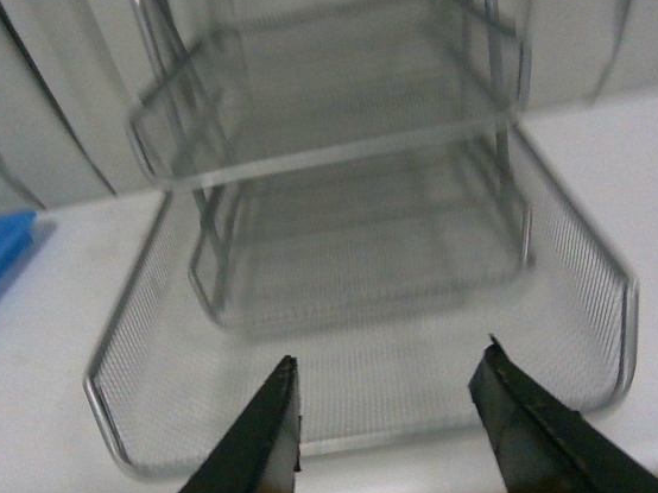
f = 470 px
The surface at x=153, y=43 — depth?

413 mm.

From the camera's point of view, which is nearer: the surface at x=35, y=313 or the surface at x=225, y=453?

The surface at x=225, y=453.

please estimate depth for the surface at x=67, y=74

559 mm.

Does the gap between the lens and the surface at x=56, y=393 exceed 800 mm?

No.

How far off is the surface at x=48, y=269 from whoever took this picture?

560 mm.

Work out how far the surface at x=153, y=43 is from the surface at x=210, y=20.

155 mm.

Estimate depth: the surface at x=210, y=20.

544 mm.

